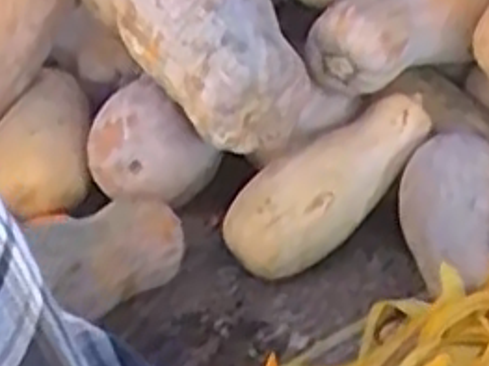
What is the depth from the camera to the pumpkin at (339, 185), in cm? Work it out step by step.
Opposite edges: (235, 258), (423, 104)
Real size across the view ~ 28.3 cm
Size in the image = sqrt((423 - 235)**2 + (258 - 104)**2) = 243 px
Focal length ~ 1080 px
Depth = focal length * real size / size in the image = 1080 * 28.3 / 243 = 125.8 cm
